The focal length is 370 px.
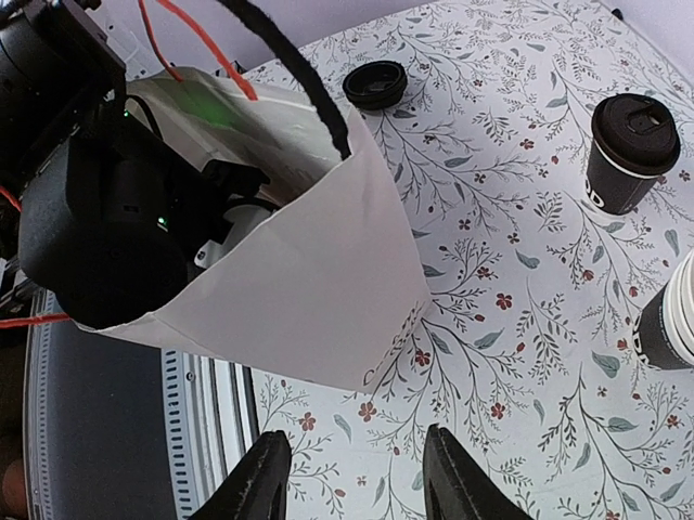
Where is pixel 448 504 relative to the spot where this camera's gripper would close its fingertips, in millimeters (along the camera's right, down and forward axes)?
(23, 8, -19)

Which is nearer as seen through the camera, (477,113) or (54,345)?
(477,113)

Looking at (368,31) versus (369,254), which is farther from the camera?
(368,31)

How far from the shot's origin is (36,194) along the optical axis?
0.106m

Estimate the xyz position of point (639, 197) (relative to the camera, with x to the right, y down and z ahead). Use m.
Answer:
(0.281, -0.058, 0.277)

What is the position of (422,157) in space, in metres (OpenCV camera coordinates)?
(0.090, -0.121, 0.432)

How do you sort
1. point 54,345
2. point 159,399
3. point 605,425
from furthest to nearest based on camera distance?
point 54,345 → point 159,399 → point 605,425

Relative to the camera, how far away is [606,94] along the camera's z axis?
0.384 meters

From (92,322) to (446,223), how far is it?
1.118ft

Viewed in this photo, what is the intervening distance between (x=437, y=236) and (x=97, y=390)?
532mm

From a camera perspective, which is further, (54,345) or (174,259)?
(54,345)

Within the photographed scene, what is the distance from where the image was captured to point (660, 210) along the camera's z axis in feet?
1.010

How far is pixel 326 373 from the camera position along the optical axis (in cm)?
22.5

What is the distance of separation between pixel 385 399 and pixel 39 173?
0.322 m

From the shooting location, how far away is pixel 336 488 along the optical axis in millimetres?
310

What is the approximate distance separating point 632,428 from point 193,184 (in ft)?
1.339

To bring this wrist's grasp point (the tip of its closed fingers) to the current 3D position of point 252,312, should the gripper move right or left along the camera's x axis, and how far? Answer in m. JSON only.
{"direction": "left", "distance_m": 0.041}

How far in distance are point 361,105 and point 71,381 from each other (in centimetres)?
63.8

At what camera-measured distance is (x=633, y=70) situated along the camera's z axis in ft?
1.261

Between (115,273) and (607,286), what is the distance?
39.0 centimetres

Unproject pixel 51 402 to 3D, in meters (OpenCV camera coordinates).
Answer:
(-0.529, 0.258, 0.476)

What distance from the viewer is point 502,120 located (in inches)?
16.44

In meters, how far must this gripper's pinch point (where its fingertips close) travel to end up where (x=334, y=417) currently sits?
0.269

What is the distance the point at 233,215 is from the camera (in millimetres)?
233

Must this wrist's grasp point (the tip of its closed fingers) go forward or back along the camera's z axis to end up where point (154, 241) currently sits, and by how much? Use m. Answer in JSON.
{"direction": "forward", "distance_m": 0.029}

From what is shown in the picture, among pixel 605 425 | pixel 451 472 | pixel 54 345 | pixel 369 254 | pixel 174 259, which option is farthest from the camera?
pixel 54 345

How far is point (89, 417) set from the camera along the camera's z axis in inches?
17.12
